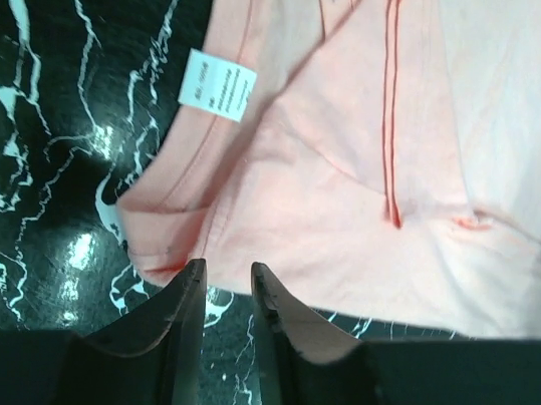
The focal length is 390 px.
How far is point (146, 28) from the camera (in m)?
0.167
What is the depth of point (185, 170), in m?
0.195
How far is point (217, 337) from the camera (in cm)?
23.9
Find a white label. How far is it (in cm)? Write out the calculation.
Position in the image: (217, 85)
Opposite edges: (184, 75), (249, 96)
Span in the image = sqrt((249 - 184)**2 + (96 - 75)**2) = 68 px
Actual span ~ 3.5 cm
Distance = focal length * actual span / span in the image = 390 * 3.5 / 68 = 20.1 cm
